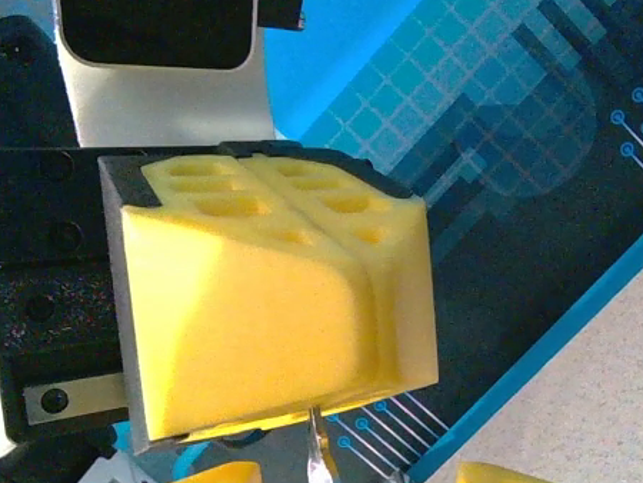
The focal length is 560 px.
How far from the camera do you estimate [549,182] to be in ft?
2.35

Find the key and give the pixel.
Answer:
(319, 465)

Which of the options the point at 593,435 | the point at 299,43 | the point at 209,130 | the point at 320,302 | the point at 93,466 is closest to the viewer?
the point at 320,302

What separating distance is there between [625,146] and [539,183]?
12.0 centimetres

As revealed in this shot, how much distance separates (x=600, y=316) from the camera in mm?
644

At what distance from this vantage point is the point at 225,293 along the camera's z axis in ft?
0.23

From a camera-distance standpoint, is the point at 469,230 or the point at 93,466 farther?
the point at 469,230

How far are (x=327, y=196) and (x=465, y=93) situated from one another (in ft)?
2.16

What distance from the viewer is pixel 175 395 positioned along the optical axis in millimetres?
75

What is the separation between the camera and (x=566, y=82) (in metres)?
0.70

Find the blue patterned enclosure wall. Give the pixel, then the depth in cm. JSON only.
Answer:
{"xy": [562, 90], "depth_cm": 70.0}

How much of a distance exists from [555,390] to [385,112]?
15.34 inches

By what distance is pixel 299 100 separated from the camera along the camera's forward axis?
0.70 m

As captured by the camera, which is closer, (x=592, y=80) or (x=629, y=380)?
(x=629, y=380)

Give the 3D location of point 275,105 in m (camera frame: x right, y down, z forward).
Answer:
(-0.056, -0.167, 0.705)

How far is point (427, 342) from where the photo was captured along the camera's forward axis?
0.09 metres

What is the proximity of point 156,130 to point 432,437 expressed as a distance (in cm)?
70.9

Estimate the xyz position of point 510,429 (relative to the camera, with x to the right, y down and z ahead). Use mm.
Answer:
(220, 218, 625)

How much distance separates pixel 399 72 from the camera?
700mm
